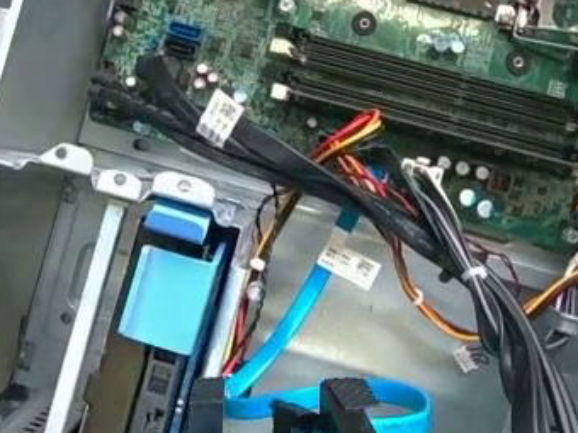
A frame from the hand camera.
How far do you reckon pixel <87, 221> is from pixel <189, 384>? Give it in inches.
about 6.6 inches
Roughly how much farther back than pixel <340, 401> is pixel <189, 384>? Give it in inches.
about 1.9 inches
Tell me the distance from the camera to pixel <296, 106>. Give it in inches.
about 12.6 inches
How far away from the viewer does pixel <56, 340> sit? Give it in inches.
about 13.4 inches
Depth reading at pixel <87, 221>? Give it in inches.
about 13.4 inches
